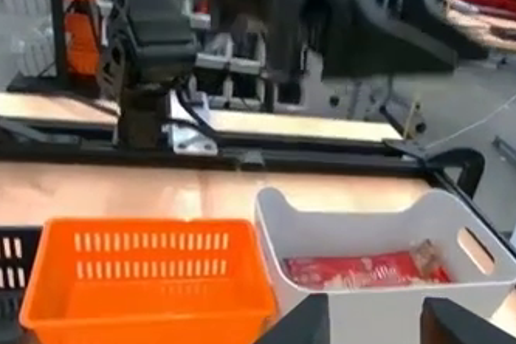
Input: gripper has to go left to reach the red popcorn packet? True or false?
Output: False
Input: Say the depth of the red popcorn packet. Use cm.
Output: About 47.7 cm
